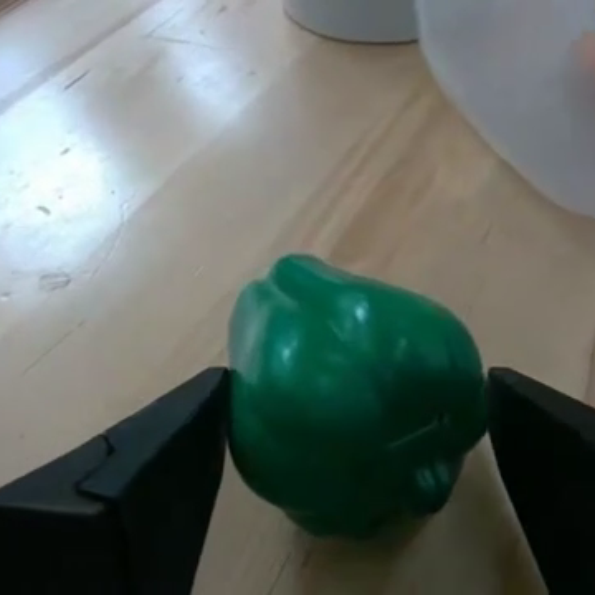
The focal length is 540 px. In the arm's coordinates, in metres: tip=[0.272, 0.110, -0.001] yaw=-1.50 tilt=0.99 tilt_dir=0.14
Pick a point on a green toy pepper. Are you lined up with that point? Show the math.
Green toy pepper: at (357, 372)
Going straight down, the gripper lands at: (368, 395)
Offset right in the image: about -0.002 m
Offset up in the image: about -0.009 m (measured parallel to the ground, though from here the point appears above the landing spot)
Image right, in the arm's axes = (cos(yaw), sin(yaw)) = (cos(-1.50), sin(-1.50)) = (0.071, -0.997)
Image up, in the arm's axes = (-sin(yaw), cos(yaw)) = (0.997, 0.071)
Move = offset right * image right + offset up * image up = -0.002 * (0.071, -0.997) + (-0.009) * (0.997, 0.071) = (-0.009, 0.001) m
New position = tip + move = (0.272, 0.110) + (-0.009, 0.001) = (0.263, 0.111) m
Length of the move = sqrt((-0.009)^2 + 0.001^2) = 0.009 m
Lined up (within 0.02 m)? 0.009 < 0.02, so yes
